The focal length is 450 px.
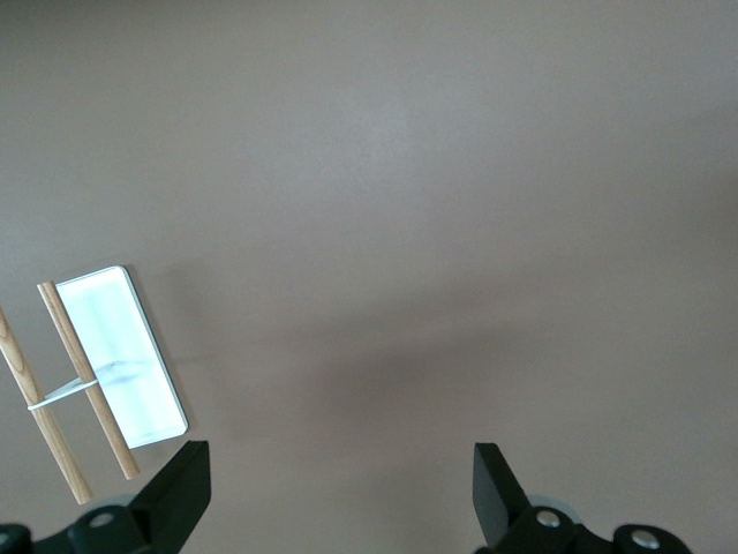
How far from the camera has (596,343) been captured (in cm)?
55.4

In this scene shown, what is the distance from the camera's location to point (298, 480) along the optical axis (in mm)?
609

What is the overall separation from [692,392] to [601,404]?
0.369ft

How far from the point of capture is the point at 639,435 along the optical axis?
1.875ft

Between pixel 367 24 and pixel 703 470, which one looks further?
pixel 703 470

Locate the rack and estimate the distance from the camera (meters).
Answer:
[121,359], 0.588 meters

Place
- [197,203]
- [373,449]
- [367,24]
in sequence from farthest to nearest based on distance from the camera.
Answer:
1. [373,449]
2. [197,203]
3. [367,24]

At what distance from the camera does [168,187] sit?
0.55 meters

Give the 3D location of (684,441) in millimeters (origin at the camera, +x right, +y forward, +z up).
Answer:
(401, 570, -205)

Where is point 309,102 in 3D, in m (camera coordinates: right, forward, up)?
(-0.074, 0.523, 0.211)

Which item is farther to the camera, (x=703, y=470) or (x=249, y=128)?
(x=703, y=470)

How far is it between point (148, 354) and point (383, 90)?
44.7 centimetres

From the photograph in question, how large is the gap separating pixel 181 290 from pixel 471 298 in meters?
0.37

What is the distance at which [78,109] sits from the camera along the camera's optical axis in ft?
1.77

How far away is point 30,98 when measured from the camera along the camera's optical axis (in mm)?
540

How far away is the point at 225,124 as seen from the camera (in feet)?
1.75

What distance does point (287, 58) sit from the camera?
1.692ft

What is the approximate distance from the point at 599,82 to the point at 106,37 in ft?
1.88
